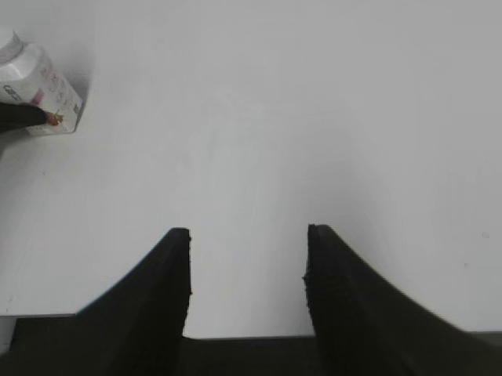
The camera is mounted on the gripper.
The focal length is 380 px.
Input: How far is it, along the gripper's heading, from the fingertips to the bottle near (30,81)? Round it. Don't use digits.
Output: Thirty-one centimetres
Input: How much lateral travel brings the tool tip in line with the cap near (11,45)? Round it. Don't use digits.
Output: Left: twenty-three centimetres
Input: Tool tip moves 70 centimetres along its heading. Still short of the cap near (11,45) afterwards?
Output: No
Input: So is the bottle near (30,81) left of the fingers, or right of them?
Output: Left
